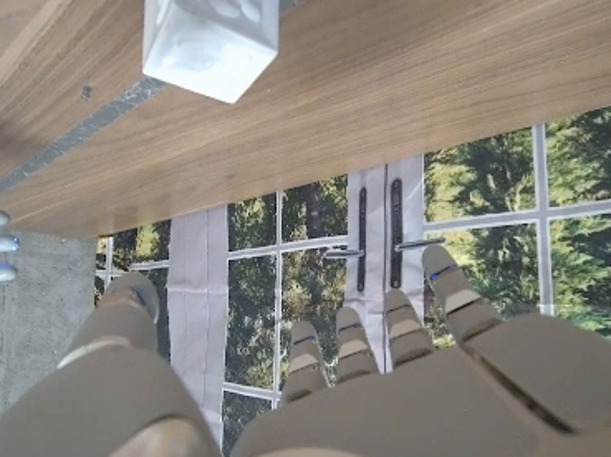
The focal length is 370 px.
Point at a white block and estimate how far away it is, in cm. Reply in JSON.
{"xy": [212, 15], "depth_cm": 16.2}
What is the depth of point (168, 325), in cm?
69.5
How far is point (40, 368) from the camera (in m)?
0.80
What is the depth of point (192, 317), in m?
0.66
